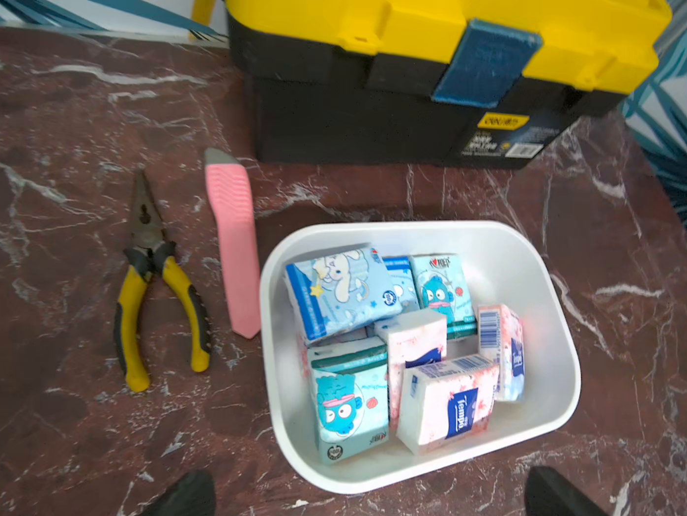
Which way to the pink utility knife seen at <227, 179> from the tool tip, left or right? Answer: That's left.
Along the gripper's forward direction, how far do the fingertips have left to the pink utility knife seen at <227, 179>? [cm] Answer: I'd say 23.0 cm.
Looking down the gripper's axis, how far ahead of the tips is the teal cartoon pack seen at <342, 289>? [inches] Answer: 5.8 in forward.
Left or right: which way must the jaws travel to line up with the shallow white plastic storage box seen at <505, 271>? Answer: Right, judging by the image.
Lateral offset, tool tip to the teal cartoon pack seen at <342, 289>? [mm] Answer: Something like 19 mm to the left.
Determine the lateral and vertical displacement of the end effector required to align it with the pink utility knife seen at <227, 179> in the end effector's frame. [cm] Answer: You'd move 12.1 cm to the left and 4.2 cm up.
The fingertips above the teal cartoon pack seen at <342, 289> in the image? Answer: No.
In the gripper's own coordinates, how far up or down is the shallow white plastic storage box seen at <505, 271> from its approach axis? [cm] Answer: It's 3.9 cm down in the gripper's frame.
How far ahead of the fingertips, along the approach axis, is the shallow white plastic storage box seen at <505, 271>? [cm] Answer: Roughly 23.2 cm.
